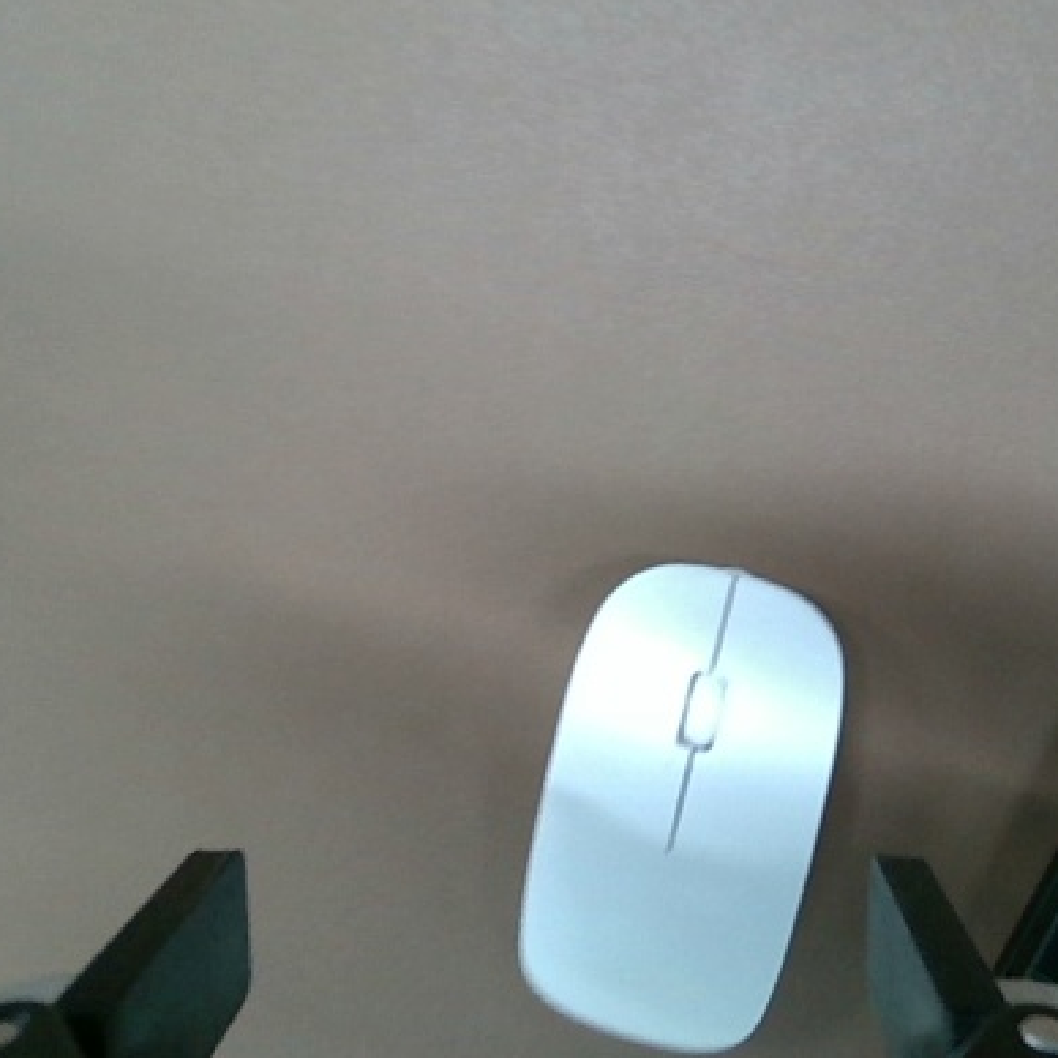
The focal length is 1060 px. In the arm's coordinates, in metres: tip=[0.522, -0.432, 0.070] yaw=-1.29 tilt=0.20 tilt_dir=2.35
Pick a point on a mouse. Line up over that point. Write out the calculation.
Mouse: at (683, 803)
Going straight down, the gripper lands at: (629, 723)
Gap right in the image ≈ 0.011 m
Gap up in the image ≈ -0.017 m
Image right, in the arm's axes = (cos(yaw), sin(yaw)) = (cos(-1.29), sin(-1.29)) = (0.277, -0.961)
Image up, in the arm's axes = (-sin(yaw), cos(yaw)) = (0.961, 0.277)
Move = gap right × image right + gap up × image up = 0.011 × (0.277, -0.961) + (-0.017) × (0.961, 0.277) = (-0.013, -0.015) m
Target = tip + move = (0.522, -0.432) + (-0.013, -0.015) = (0.509, -0.447) m
Length of the move = √((-0.013)² + (-0.015)²) = 0.01985 m
Lined up already (within 0.02 m)? 0.01985 < 0.02, so yes
